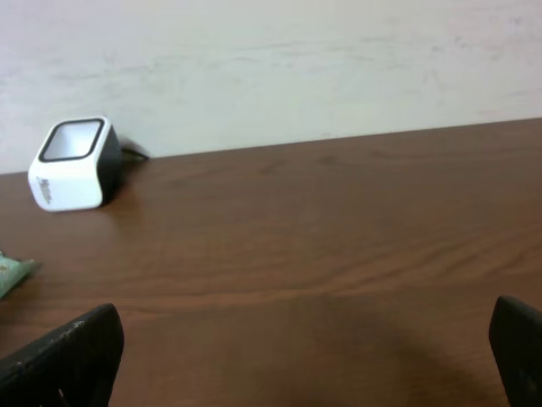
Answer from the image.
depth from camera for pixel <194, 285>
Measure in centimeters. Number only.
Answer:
35.0
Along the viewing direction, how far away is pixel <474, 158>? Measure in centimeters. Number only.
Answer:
49.6
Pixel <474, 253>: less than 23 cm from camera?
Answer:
no
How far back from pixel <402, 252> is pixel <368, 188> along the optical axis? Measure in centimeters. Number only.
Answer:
10.9
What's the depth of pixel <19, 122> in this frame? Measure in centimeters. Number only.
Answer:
58.4
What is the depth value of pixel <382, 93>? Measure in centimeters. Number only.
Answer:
56.8
